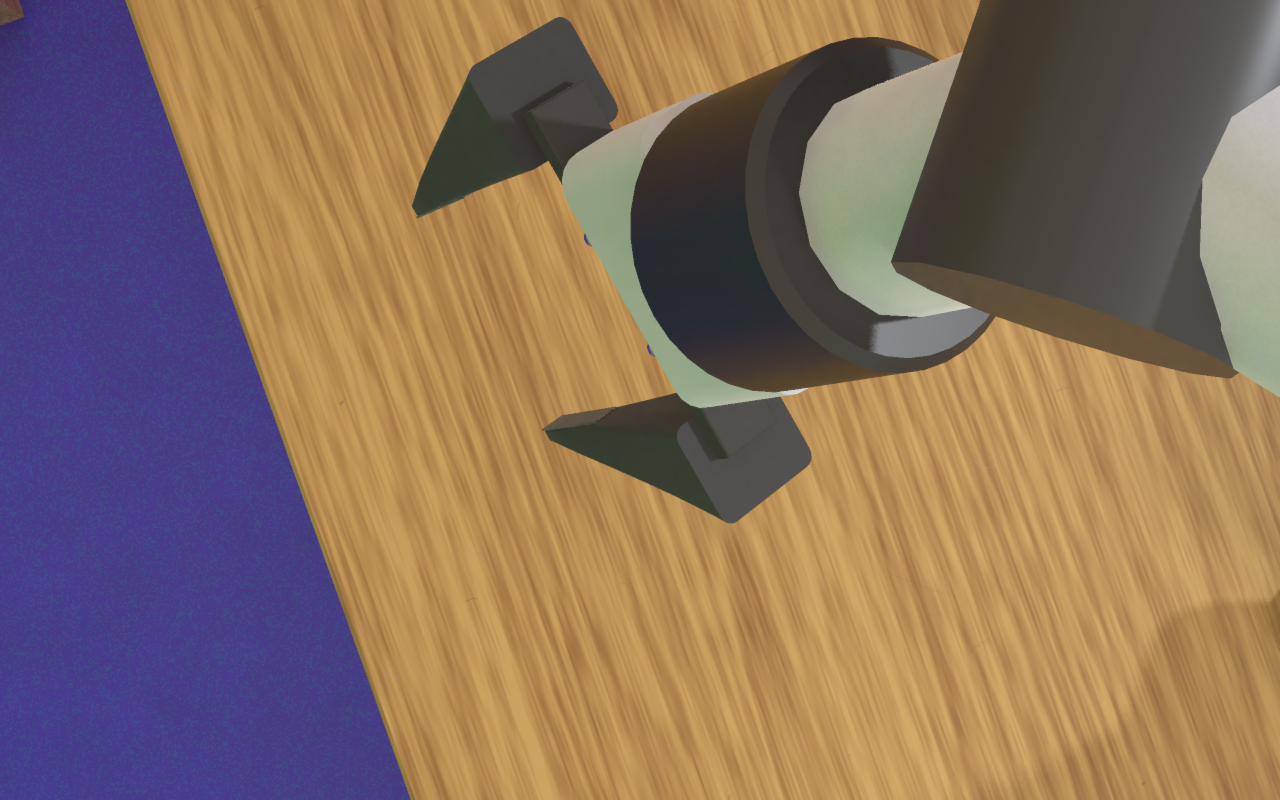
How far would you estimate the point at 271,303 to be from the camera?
70.5cm

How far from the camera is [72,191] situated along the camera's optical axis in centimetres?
141.8

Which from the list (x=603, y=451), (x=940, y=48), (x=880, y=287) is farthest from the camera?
(x=940, y=48)

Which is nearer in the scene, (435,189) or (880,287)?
(880,287)

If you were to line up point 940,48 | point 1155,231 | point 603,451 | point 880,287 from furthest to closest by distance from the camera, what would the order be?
point 940,48 → point 603,451 → point 880,287 → point 1155,231

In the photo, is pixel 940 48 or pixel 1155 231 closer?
pixel 1155 231

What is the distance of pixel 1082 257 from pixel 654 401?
25.2 centimetres

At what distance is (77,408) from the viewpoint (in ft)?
4.655

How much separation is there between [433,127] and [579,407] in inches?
4.68

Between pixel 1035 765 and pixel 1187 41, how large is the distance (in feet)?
1.452

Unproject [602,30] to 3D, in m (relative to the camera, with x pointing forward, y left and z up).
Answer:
(0.704, 0.014, 0.139)

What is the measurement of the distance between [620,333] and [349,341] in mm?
102

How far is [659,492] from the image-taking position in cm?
70.5

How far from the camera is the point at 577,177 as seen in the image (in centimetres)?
47.8

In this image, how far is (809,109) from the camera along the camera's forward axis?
0.399 m

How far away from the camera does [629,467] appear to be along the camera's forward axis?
55.9 centimetres

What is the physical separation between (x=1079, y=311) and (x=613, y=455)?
25.8 cm

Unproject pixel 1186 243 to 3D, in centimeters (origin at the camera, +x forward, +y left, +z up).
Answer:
(31.5, -9.2, 2.6)

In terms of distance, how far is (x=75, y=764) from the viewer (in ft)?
4.660

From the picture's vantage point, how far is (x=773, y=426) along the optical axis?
52.2 cm

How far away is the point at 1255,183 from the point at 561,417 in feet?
1.056

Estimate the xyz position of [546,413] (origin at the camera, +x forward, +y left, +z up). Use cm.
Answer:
(70.5, 3.5, -0.5)
